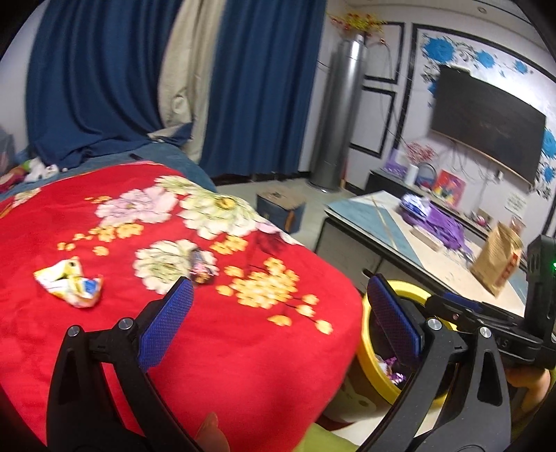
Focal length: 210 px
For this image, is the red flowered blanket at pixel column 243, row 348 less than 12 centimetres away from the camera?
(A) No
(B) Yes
A

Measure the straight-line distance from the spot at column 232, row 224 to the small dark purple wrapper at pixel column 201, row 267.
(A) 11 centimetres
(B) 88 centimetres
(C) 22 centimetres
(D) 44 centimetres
A

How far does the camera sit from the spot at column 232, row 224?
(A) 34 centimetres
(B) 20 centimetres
A

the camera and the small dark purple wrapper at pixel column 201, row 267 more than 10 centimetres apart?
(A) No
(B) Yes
B

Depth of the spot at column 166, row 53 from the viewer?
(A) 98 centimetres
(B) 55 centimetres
A

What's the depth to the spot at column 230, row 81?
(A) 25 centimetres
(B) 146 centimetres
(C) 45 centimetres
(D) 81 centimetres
B

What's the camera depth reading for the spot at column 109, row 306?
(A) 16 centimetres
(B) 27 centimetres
A

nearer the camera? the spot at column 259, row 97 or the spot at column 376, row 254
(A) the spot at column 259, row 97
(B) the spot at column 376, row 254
B

